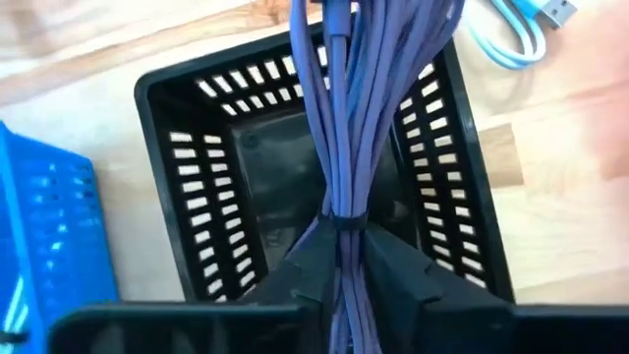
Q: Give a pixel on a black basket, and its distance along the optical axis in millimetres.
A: (x=177, y=187), 118 mm
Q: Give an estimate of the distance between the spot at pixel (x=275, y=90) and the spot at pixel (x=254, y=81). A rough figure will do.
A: 16 mm
